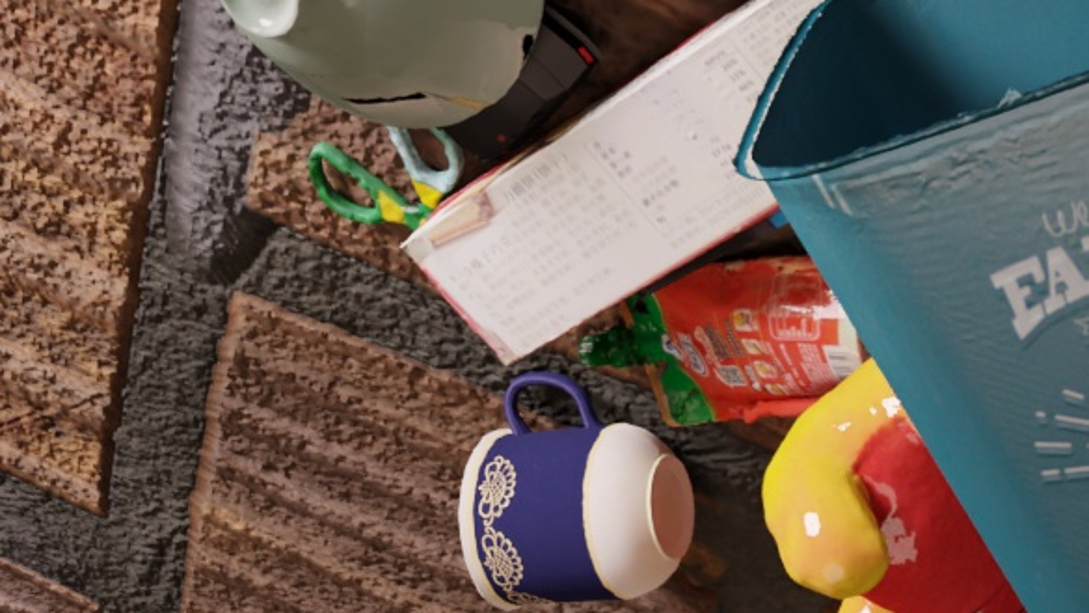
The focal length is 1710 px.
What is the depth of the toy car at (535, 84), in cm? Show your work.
Opposite edges: (578, 26), (467, 160)
Real span ≈ 7.2 cm
Apparent span = √((578 - 467)² + (160 - 26)²) = 174 px
Distance from the camera = focal length · real span / apparent span = 1710 · 7.2 / 174 = 70.8 cm
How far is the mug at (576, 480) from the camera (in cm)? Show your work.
Opposite edges: (459, 492), (693, 492)
Real span ≈ 11.1 cm
Apparent span = 693 - 459 = 234 px
Distance from the camera = focal length · real span / apparent span = 1710 · 11.1 / 234 = 81.1 cm
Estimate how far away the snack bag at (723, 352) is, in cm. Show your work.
Opposite edges: (582, 362), (810, 258)
Real span ≈ 11.1 cm
Apparent span = √((810 - 582)² + (362 - 258)²) = 251 px
Distance from the camera = focal length · real span / apparent span = 1710 · 11.1 / 251 = 75.6 cm
